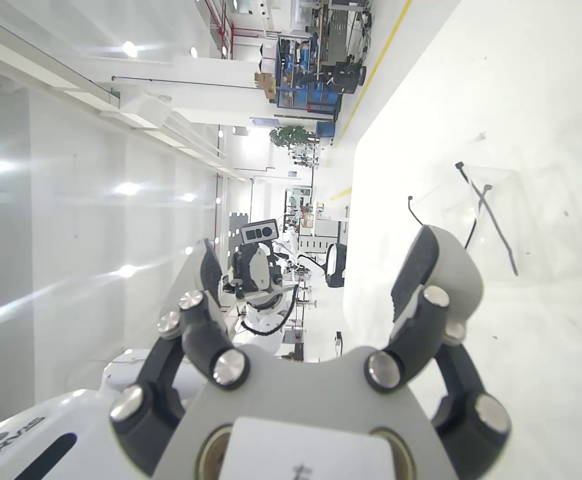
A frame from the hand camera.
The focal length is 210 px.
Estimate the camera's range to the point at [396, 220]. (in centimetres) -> ~36.1 cm
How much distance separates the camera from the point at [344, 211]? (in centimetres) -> ~376.9 cm
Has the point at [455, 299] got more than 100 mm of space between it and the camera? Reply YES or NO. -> NO
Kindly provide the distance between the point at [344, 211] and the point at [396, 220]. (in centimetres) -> ~345.5 cm
